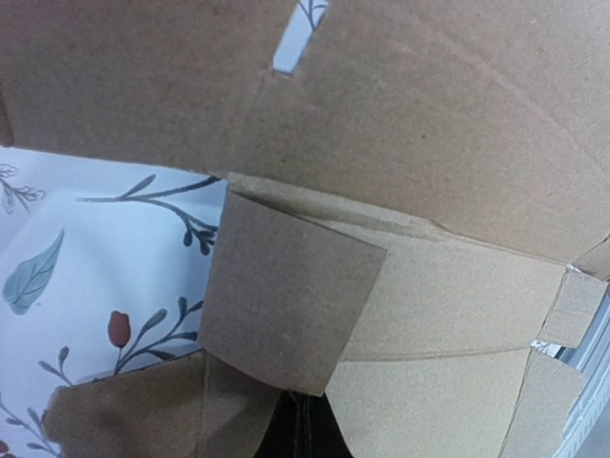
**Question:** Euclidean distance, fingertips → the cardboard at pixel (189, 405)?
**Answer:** About 0.035 metres

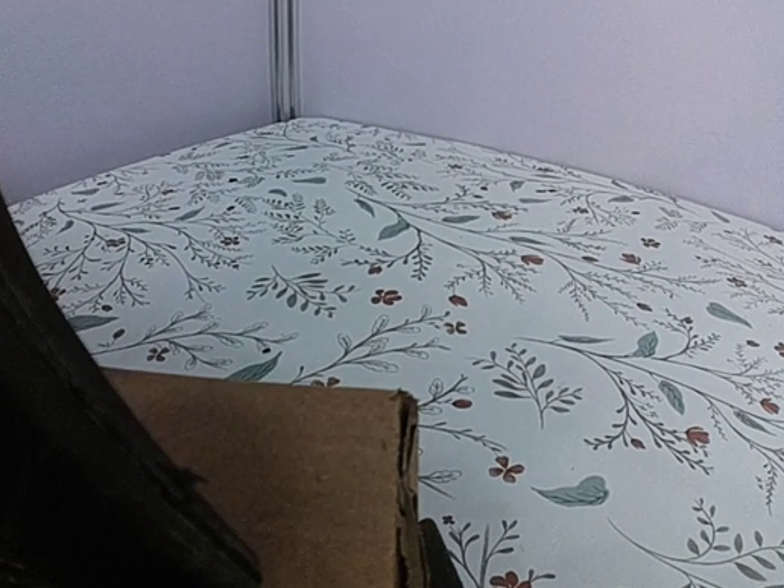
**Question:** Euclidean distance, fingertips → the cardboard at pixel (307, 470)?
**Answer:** About 0.040 metres

